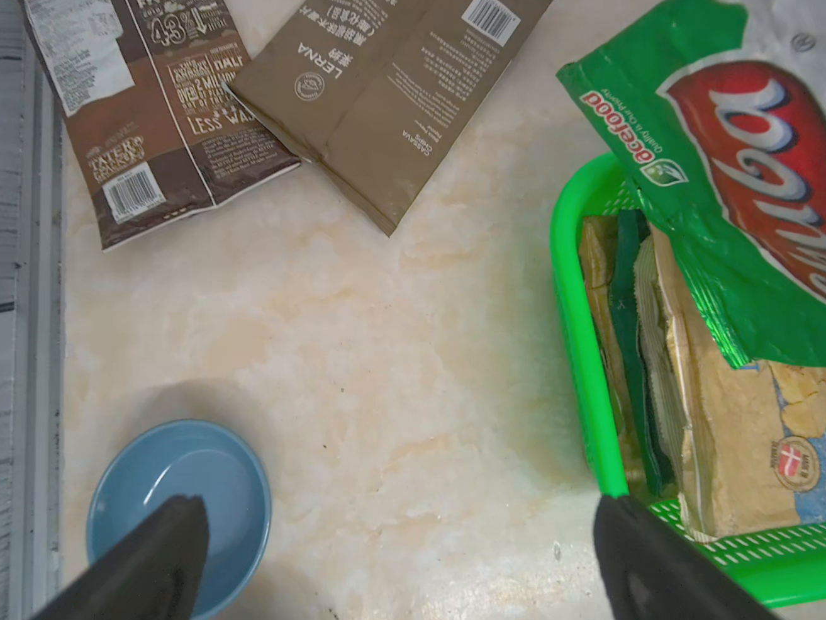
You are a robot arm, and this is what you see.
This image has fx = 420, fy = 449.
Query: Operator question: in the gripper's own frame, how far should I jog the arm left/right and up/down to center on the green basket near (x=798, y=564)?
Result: right: 24.0 cm, down: 16.8 cm
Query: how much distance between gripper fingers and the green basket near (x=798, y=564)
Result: 30.4 cm
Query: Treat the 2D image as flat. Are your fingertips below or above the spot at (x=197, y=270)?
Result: below
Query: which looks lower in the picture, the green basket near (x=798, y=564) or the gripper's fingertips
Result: the green basket near (x=798, y=564)
